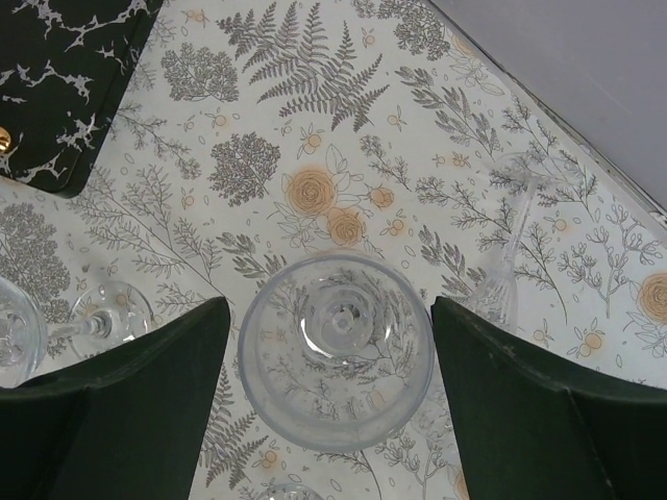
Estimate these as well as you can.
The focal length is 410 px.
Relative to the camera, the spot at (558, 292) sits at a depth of 13 in.
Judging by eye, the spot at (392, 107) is 13 in from the camera.
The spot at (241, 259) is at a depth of 13 in.
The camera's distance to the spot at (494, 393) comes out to 4 in.
